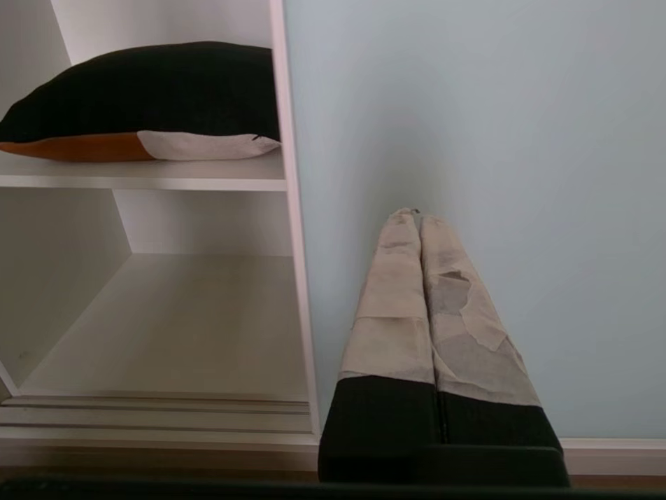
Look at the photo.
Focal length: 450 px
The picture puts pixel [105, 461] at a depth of 91.1 centimeters.
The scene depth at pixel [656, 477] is 87.4 centimeters.
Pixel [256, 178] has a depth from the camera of 63.8 centimeters.
